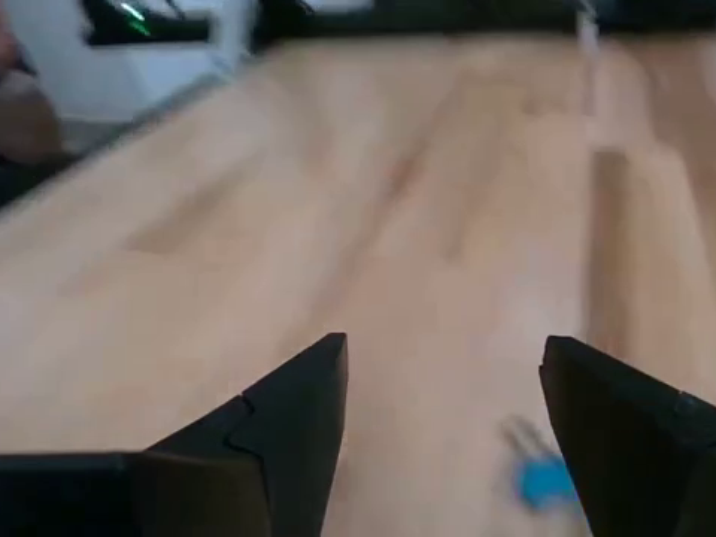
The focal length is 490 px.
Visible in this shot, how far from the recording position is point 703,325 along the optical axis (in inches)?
5.97

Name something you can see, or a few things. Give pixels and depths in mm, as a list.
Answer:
- small blue clip (545, 481): 124 mm

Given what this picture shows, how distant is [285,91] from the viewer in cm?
40.7

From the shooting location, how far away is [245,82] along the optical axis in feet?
1.447

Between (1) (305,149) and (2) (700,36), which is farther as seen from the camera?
(2) (700,36)

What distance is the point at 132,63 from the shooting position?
0.583 meters

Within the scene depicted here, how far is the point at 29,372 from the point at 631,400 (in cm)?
20.6

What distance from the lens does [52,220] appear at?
28.8cm

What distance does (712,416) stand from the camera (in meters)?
0.062

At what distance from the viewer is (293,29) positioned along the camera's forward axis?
515 millimetres

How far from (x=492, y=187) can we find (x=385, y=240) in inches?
2.60

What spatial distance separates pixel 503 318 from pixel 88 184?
27.4 centimetres

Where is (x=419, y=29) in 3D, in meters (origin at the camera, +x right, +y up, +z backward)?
(0.061, 0.233, -0.467)

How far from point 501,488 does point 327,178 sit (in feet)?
0.636

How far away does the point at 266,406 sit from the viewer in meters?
0.072

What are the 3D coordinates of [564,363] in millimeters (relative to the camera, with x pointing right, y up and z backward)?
(39, -18, -88)

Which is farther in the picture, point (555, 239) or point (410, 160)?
point (410, 160)

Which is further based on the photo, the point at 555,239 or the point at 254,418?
the point at 555,239
